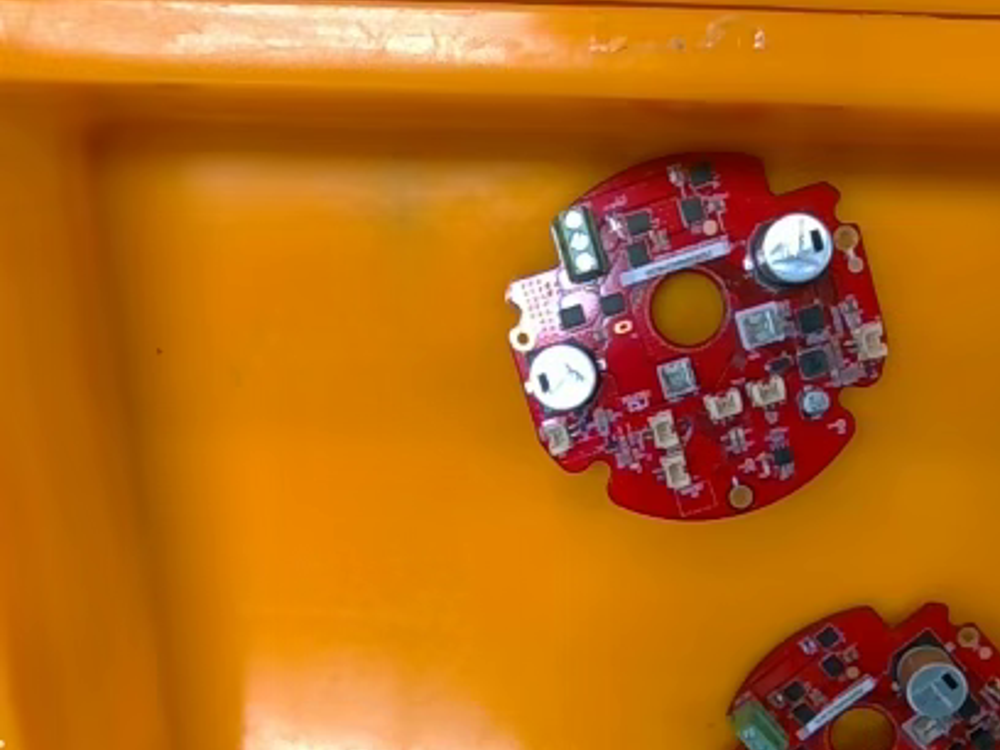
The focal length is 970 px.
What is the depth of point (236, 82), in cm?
17.6
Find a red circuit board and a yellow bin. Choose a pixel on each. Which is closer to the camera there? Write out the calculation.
Red circuit board: at (765, 400), depth ≈ 24.1 cm
Yellow bin: at (287, 562), depth ≈ 27.9 cm
Depths: 24.1 < 27.9
Closer: red circuit board
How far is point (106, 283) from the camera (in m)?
0.250
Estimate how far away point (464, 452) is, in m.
0.265
